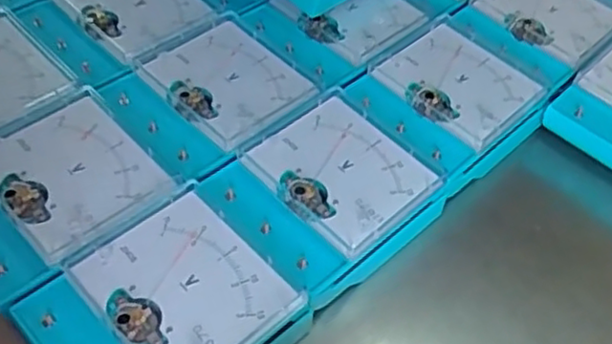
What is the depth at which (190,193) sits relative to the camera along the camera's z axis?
1.259 feet

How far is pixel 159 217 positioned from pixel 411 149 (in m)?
0.15

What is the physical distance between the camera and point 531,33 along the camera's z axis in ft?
1.60

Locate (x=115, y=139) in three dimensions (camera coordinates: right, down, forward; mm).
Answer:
(-113, -20, 408)

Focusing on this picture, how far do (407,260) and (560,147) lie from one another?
0.490ft

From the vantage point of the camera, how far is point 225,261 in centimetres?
35.6

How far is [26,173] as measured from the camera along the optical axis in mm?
388

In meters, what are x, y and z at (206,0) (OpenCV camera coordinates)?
(-0.073, -0.125, 0.497)

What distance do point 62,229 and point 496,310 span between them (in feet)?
0.80

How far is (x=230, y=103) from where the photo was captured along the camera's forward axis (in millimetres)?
435

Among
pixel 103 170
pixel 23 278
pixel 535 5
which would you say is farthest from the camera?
pixel 535 5

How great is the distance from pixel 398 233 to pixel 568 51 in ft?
0.68

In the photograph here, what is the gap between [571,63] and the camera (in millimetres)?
474

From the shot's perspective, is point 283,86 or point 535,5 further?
point 535,5

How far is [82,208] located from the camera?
1.223 ft

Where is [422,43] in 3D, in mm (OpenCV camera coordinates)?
(82, -91, 474)

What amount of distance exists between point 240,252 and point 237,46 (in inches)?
6.51

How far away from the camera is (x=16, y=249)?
0.37m

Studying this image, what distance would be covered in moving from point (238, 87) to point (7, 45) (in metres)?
0.15

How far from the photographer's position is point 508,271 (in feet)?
1.31

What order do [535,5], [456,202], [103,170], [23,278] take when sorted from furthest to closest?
[535,5], [456,202], [103,170], [23,278]

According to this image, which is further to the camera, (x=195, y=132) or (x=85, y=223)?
(x=195, y=132)

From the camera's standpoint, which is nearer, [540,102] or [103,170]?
[103,170]
